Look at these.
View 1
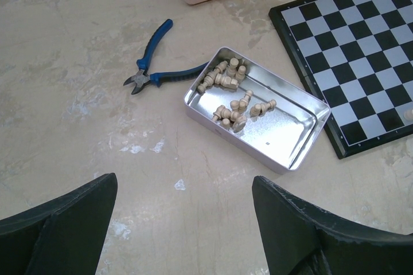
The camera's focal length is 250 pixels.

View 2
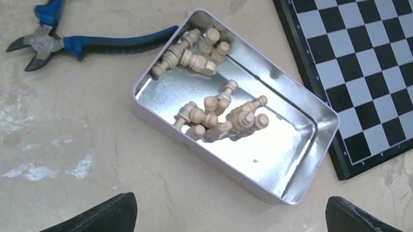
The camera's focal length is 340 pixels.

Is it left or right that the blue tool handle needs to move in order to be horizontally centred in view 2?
right
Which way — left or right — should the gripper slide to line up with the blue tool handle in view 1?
left
